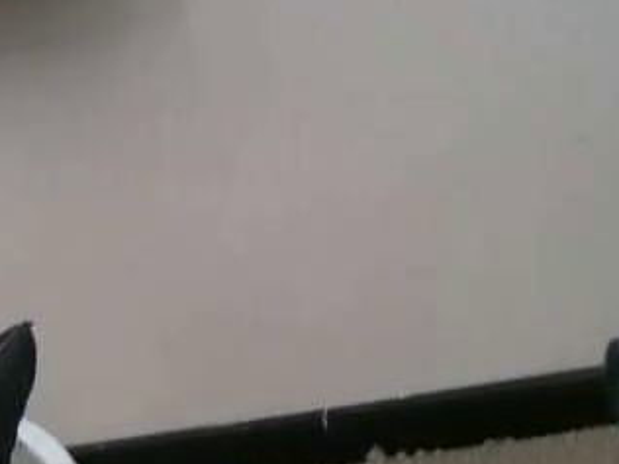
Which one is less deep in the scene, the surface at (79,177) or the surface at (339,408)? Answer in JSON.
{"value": "surface at (79,177)"}

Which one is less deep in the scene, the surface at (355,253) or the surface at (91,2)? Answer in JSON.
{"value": "surface at (91,2)"}

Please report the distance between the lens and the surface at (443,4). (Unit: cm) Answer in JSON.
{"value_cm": 51.8}

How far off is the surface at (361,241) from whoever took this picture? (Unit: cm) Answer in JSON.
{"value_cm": 57.9}

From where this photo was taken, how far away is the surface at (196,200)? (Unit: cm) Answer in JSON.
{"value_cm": 56.0}

